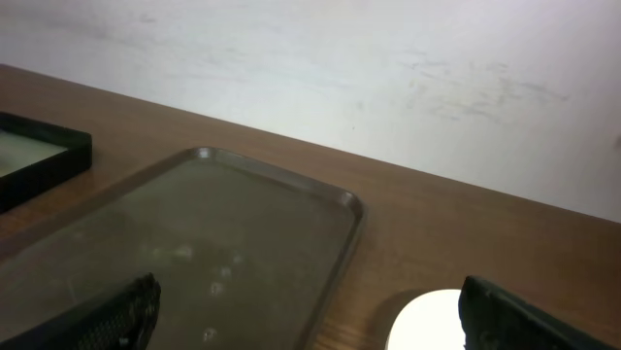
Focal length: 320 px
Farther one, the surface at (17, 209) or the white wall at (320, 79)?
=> The white wall at (320, 79)
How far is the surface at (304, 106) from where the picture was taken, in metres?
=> Approximately 0.63 metres
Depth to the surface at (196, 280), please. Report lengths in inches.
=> Approximately 12 inches
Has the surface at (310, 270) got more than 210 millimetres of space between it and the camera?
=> Yes
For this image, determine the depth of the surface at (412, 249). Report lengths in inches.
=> Approximately 16 inches
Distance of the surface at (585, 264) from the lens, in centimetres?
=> Approximately 43 centimetres
